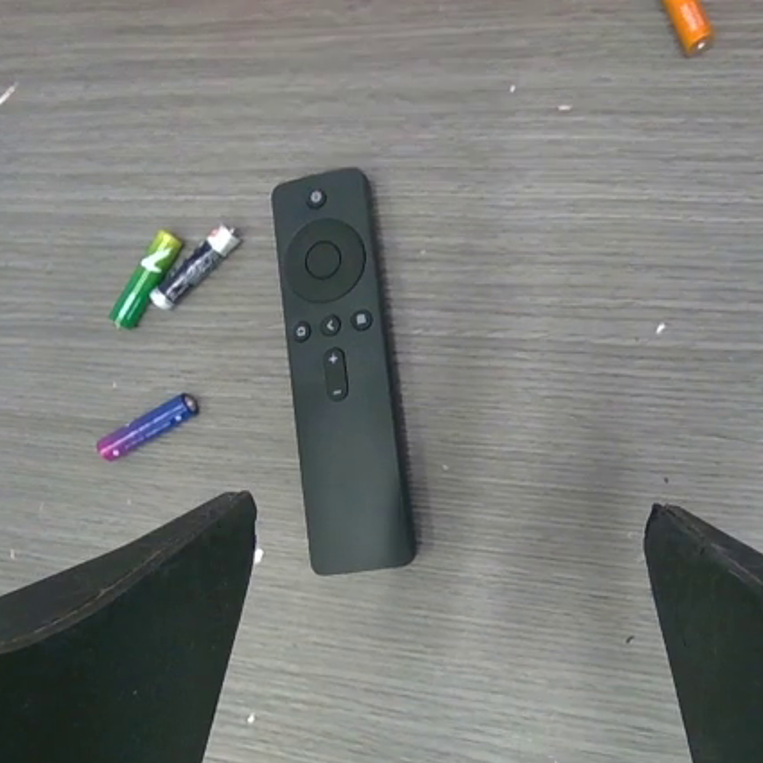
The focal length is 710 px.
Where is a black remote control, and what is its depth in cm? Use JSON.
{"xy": [359, 525], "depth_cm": 25.5}
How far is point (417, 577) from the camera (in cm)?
25.8
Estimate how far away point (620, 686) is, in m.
0.24
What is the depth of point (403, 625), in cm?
25.8
